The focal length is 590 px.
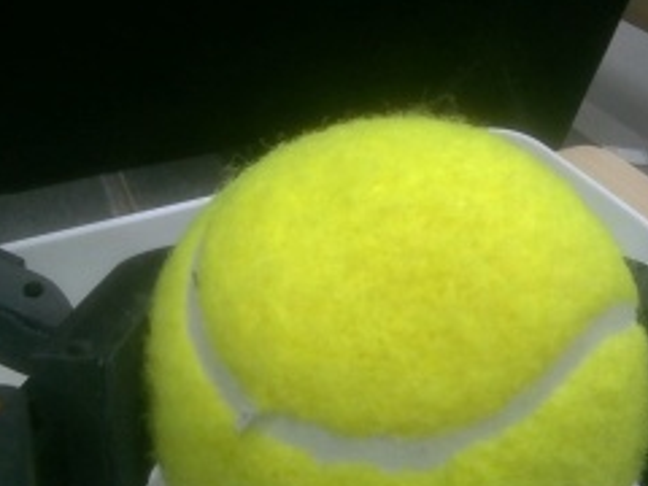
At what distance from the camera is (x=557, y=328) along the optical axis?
61 millimetres

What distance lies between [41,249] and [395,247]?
16.4 cm

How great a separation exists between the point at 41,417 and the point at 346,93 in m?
1.382

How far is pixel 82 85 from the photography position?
1.130 meters

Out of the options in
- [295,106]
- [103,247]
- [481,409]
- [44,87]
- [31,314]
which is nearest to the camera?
[481,409]

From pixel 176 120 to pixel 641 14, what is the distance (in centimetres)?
129.7

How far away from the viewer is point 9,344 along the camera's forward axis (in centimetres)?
9.5

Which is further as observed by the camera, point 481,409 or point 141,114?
point 141,114

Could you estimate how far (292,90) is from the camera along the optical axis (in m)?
1.331

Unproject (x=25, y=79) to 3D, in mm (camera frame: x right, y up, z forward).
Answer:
(-551, 302, 1077)

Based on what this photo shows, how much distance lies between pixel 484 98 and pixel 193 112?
2.411 ft

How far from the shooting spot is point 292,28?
1219 mm

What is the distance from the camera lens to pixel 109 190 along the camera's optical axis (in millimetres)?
1377

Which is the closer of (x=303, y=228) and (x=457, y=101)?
(x=303, y=228)

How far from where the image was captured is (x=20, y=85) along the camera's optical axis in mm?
1080

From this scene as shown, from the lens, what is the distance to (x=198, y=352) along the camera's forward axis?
0.064 m

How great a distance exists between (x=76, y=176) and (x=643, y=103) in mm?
1862

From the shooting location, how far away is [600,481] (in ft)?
0.204

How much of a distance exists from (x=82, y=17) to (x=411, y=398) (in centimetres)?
116.1

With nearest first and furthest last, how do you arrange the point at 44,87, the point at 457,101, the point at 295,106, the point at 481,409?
the point at 481,409
the point at 44,87
the point at 295,106
the point at 457,101

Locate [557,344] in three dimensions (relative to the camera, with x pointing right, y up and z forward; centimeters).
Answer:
(2.4, -1.1, 6.1)

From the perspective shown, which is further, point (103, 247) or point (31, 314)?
point (103, 247)

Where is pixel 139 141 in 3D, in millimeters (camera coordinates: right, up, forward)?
(-400, 219, 1269)
